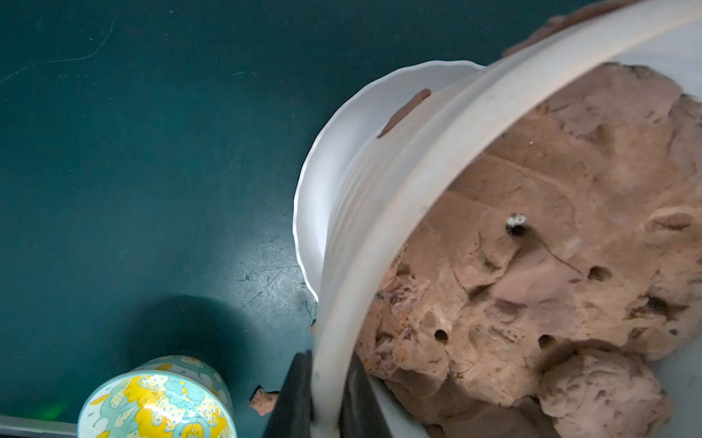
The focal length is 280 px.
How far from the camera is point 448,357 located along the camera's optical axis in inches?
5.11

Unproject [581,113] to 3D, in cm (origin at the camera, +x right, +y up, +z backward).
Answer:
(7.7, 3.4, -10.1)

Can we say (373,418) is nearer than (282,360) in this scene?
Yes

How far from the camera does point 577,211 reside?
114mm

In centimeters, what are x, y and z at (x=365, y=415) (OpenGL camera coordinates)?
(0.3, -4.3, -6.8)

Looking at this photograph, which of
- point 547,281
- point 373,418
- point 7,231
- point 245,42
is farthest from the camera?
point 7,231

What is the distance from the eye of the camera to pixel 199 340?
0.850ft

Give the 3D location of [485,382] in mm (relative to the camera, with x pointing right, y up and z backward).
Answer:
(60, -69, -135)

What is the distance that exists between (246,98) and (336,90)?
0.225 feet

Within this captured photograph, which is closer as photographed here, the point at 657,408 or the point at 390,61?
the point at 657,408

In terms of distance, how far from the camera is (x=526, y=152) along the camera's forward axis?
0.353 feet

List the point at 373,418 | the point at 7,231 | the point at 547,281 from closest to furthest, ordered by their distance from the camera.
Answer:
the point at 373,418 → the point at 547,281 → the point at 7,231

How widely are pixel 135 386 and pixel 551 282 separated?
32.5 centimetres

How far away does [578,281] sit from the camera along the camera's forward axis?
0.125 m

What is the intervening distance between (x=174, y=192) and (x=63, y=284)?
13.7 centimetres

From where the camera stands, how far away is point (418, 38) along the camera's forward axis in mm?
207

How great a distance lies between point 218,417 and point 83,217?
0.698 feet

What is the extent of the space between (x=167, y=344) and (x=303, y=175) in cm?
20.2

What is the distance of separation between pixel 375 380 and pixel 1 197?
32.5 centimetres

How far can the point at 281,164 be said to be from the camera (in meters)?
0.222

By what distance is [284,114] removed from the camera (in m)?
0.212

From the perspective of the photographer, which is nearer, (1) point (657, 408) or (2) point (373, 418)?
(2) point (373, 418)

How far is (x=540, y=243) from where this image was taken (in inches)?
4.66
